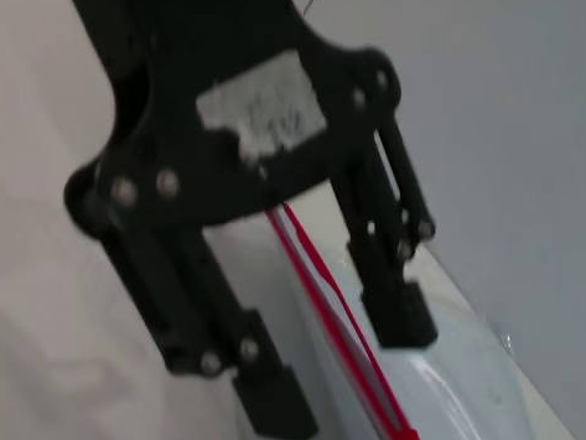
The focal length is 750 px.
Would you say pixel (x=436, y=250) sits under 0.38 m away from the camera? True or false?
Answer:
false
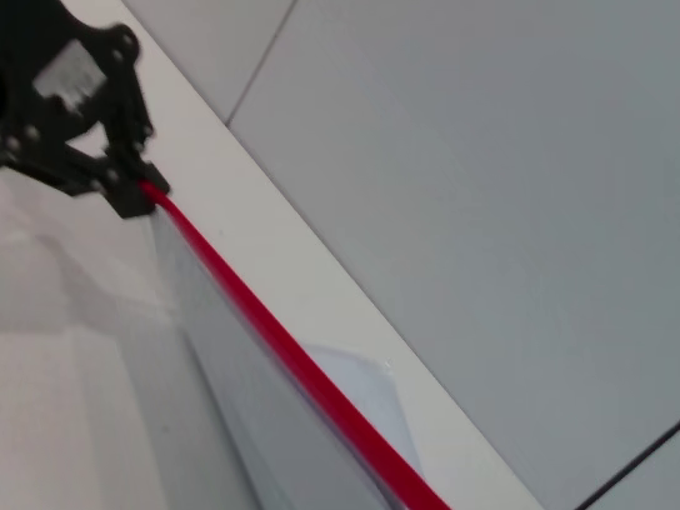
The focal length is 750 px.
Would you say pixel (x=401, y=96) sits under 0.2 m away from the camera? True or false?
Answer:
false
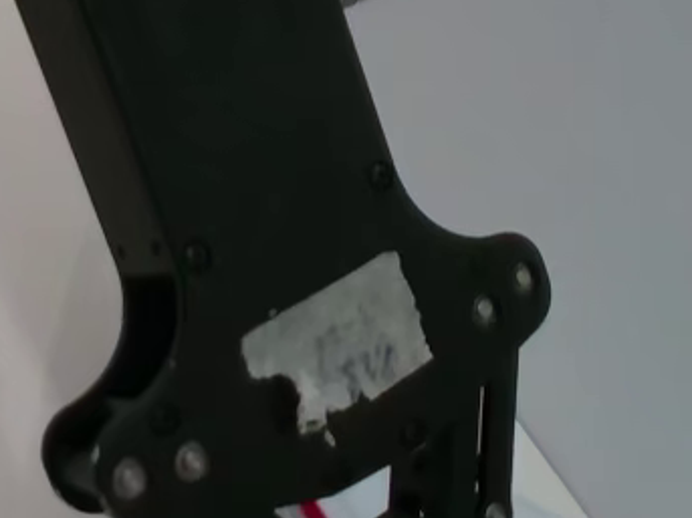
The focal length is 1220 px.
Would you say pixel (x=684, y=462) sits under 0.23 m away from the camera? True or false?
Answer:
false
